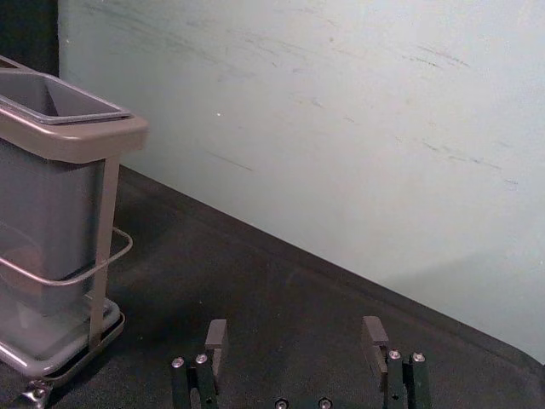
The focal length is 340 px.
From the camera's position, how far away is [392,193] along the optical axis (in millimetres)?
656

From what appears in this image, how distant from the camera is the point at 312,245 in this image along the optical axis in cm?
75.3

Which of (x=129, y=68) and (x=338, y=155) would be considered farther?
(x=129, y=68)

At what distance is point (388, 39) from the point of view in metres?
0.565

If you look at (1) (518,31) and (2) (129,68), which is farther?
(2) (129,68)

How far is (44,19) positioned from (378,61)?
69.3 centimetres

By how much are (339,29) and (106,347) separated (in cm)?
58.5

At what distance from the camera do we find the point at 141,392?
0.723 feet

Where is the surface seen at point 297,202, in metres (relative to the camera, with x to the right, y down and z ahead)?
(0.056, -0.006, 0.727)

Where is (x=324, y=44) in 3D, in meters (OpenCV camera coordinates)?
(0.095, -0.289, 0.599)

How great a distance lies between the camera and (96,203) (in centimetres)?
17.7

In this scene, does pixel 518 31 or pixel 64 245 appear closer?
pixel 64 245

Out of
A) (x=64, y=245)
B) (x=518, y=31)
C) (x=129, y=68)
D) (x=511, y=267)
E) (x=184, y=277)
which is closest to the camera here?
(x=64, y=245)

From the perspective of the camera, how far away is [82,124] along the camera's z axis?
145 millimetres

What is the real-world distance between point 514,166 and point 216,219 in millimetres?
519

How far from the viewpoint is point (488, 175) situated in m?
0.591

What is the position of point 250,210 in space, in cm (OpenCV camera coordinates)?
(-4.8, 1.3, 77.1)

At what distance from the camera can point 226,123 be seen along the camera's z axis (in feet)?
2.337

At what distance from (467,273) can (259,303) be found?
20.85 inches

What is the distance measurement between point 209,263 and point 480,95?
1.707ft

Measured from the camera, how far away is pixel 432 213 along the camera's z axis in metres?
0.646

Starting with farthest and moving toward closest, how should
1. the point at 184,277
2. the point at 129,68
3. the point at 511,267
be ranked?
the point at 129,68 → the point at 511,267 → the point at 184,277

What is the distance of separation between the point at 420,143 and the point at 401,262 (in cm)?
24.9
